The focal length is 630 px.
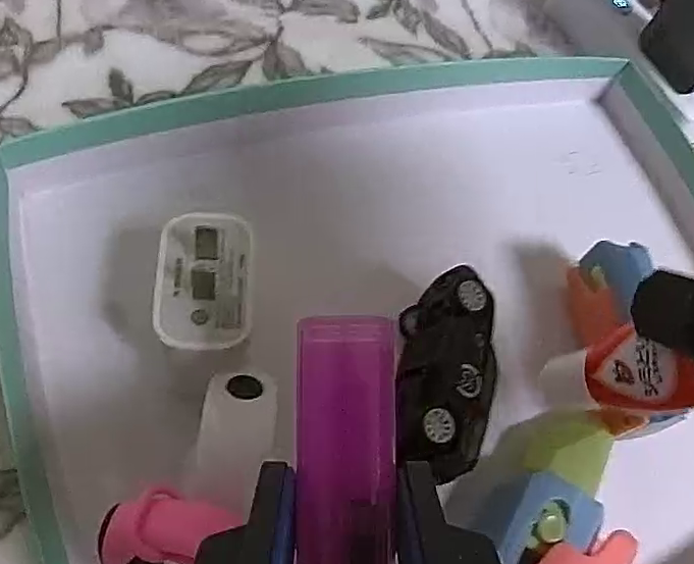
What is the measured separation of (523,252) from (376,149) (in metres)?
0.072

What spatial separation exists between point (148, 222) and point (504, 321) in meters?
0.135

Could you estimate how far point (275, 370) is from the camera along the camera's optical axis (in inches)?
7.94

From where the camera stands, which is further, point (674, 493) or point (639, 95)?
point (639, 95)

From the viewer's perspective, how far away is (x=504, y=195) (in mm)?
256

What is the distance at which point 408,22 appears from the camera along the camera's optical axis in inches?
11.83

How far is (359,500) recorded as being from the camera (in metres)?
0.114

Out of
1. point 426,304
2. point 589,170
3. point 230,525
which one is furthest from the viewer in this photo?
point 589,170

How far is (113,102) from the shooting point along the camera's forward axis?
0.799 feet

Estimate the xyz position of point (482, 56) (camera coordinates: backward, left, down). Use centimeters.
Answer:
(-30.1, -6.9, -11.5)

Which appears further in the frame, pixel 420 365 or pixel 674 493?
pixel 674 493

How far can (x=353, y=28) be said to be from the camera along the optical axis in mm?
289

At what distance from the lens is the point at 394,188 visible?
0.806 ft

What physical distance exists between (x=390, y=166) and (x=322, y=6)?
0.343 ft

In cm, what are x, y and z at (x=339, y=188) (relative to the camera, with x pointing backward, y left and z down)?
(-24.0, 0.3, -3.6)

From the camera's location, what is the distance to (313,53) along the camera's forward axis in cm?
27.4

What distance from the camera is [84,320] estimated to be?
197 millimetres

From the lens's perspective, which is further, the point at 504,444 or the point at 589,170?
the point at 589,170

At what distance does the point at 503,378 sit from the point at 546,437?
0.028 metres

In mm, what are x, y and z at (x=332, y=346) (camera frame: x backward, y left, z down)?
(-121, 3, 12)

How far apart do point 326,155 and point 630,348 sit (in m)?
0.139

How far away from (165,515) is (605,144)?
261 millimetres

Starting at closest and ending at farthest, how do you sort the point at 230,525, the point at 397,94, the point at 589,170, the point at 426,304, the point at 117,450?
the point at 230,525 < the point at 117,450 < the point at 426,304 < the point at 397,94 < the point at 589,170
